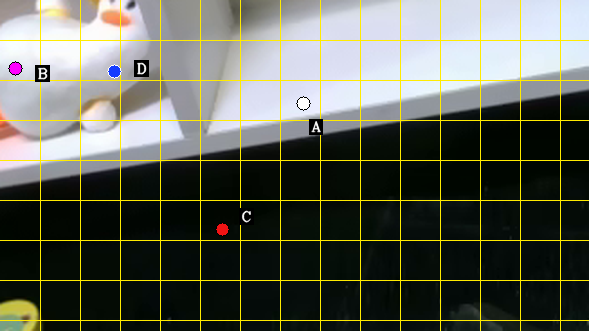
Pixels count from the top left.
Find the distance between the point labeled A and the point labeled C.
11.7 cm
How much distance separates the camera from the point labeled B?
31.9 cm
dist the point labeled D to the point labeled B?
5.9 cm
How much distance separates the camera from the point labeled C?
39.4 cm
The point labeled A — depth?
32.2 cm
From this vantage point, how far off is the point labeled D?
32.6 cm
